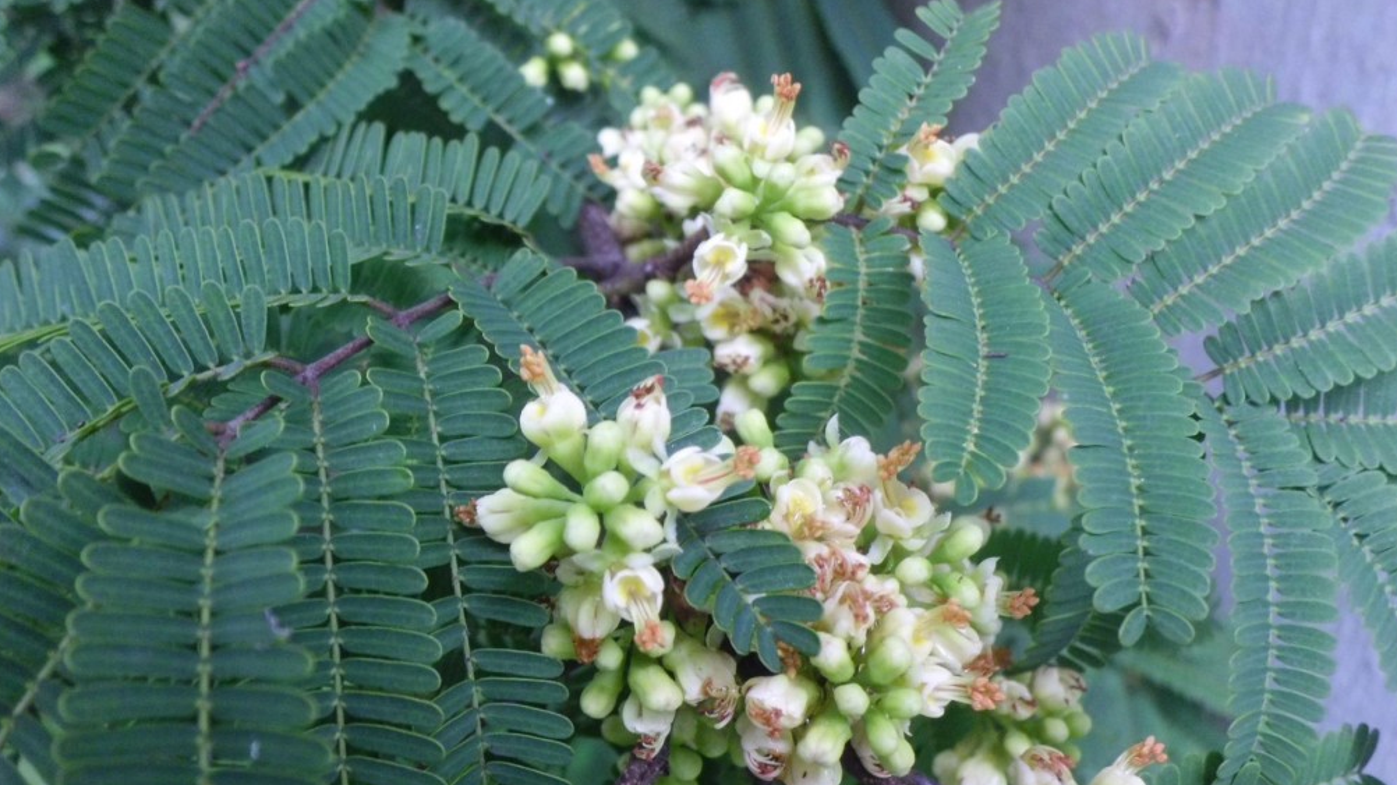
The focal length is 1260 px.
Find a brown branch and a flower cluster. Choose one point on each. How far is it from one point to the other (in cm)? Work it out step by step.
Brown branch: pixel (328, 360), depth ≈ 12.8 cm
Flower cluster: pixel (682, 657), depth ≈ 12.1 cm
Difference across the image ≈ 4.6 cm
Depth difference = 12.8 − 12.1 = 0.7 cm
Total distance = √(difference across the image² + depth difference²) = √(4.6² + 0.7²) = 4.7 cm
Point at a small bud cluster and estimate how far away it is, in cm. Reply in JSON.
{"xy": [734, 223], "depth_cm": 14.4}
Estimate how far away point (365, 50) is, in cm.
17.6
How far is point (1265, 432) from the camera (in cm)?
13.8
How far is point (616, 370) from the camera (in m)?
0.132
